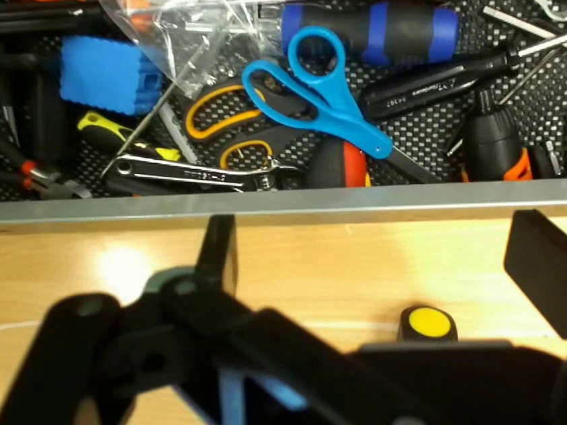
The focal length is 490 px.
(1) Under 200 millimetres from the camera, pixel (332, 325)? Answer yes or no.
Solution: No
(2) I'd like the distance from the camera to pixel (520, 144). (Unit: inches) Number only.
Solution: 15.0
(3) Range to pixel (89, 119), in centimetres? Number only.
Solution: 41.7
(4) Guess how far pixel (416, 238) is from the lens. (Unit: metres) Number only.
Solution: 0.288
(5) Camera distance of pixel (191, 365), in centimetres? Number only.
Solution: 11.7
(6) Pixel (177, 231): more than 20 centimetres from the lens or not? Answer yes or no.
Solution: Yes
